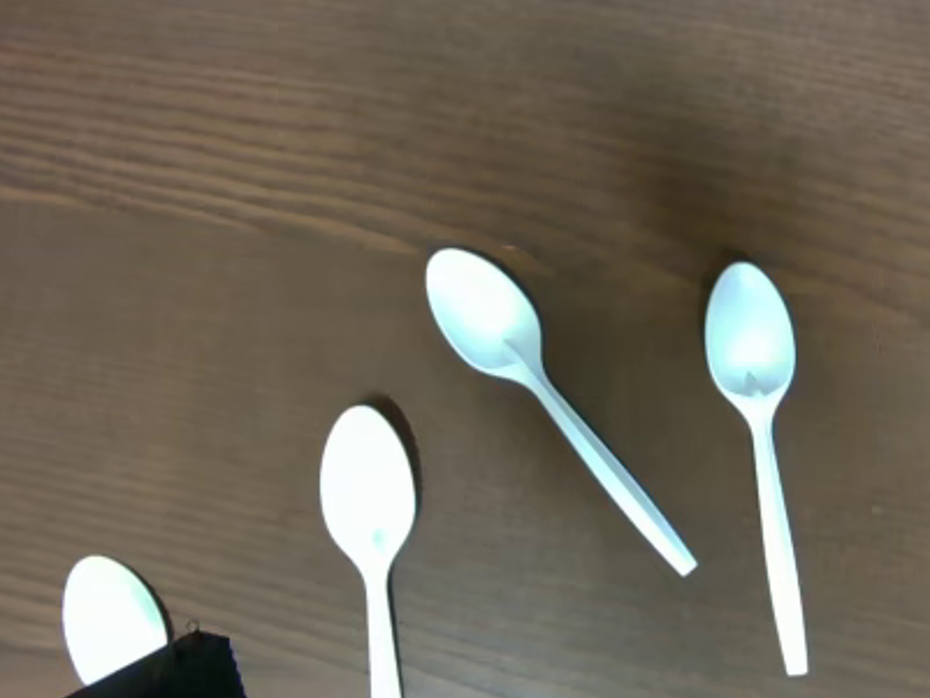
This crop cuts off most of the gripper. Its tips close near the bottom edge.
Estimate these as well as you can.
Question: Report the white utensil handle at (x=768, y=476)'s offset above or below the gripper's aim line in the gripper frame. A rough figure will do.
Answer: down by 4 inches

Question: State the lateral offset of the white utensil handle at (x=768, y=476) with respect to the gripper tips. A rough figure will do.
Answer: right by 3 inches

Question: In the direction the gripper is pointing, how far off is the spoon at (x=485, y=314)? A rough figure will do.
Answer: about 9 inches

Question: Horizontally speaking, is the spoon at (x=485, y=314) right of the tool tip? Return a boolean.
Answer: false

